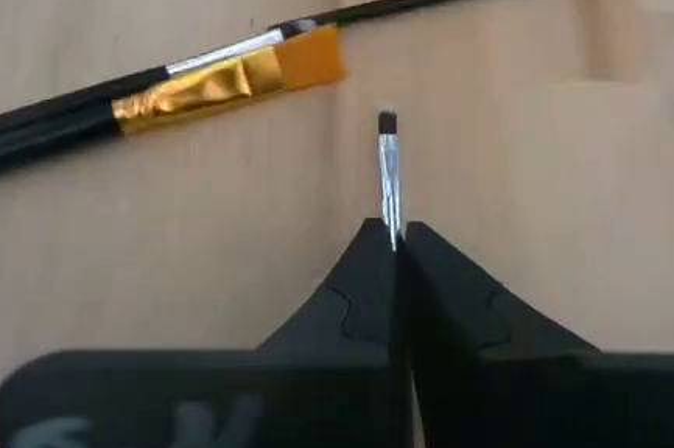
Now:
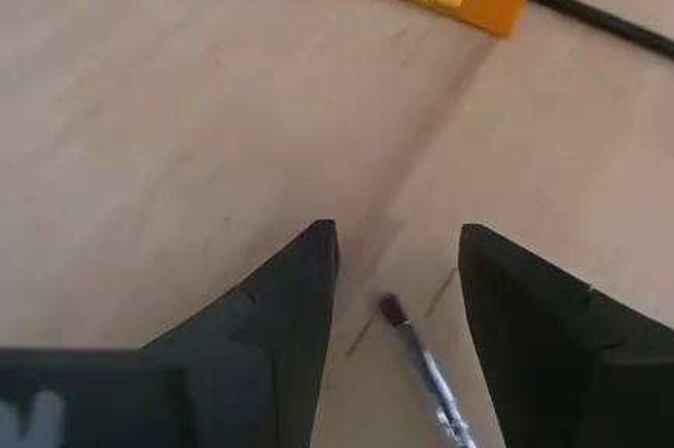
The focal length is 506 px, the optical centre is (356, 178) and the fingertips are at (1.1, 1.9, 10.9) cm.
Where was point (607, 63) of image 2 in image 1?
[447, 33]
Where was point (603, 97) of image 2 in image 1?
[462, 67]
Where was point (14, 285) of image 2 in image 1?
out of view
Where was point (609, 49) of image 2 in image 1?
[439, 18]
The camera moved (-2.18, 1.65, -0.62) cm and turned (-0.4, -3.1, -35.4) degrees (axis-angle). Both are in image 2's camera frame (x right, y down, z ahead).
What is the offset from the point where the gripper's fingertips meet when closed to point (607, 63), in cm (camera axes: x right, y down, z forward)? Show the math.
Match in image 1: (447, 33)
Lens distortion: small
Without the rotation = (447, 33) rotated by (0.4, 3.1, 35.4) degrees = (544, 116)
Disparity in x = 544 − 607 = -63 px
Pixels from centre = 544 − 356 = 188 px
Depth = (focal length × move right − pixels from centre × move ahead) / disparity = (506 × (-2.18) − 188 × (-0.62)) / (-63) = (-1103.08 − (-116.56)) / (-63) = -986.52 / (-63) = 15.7 cm
Right of the camera = (x − centre x) × depth / focal length = (607 − 356) × 15.7 / 506 = 7.8 cm
Down from the camera = (y − centre y) × depth / focal length = (63 − 178) × 15.7 / 506 = -3.6 cm
Offset = (right, down, depth) − fingertips = (7.8, -3.6, 15.7) − (1.1, 1.9, 10.9) = (6.7, -5.5, 4.8) cm
Between the fingers? no
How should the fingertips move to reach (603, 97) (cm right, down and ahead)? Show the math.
Match in image 1: (462, 67)
Lens distortion: small
Without the rotation = (462, 67) rotated by (0.4, 3.1, 35.4) degrees = (536, 153)
Disparity in x = 536 − 603 = -67 px
Pixels from centre = 536 − 356 = 180 px
Depth = (focal length × move right − pixels from centre × move ahead) / disparity = (506 × (-2.18) − 180 × (-0.62)) / (-67) = (-1103.08 − (-111.6)) / (-67) = -991.48 / (-67) = 14.8 cm
Right of the camera = (x − centre x) × depth / focal length = (603 − 356) × 14.8 / 506 = 7.2 cm
Down from the camera = (y − centre y) × depth / focal length = (97 − 178) × 14.8 / 506 = -2.4 cm
Offset = (right, down, depth) − fingertips = (7.2, -2.4, 14.8) − (1.1, 1.9, 10.9) = (6.1, -4.3, 3.9) cm
Between the fingers? no
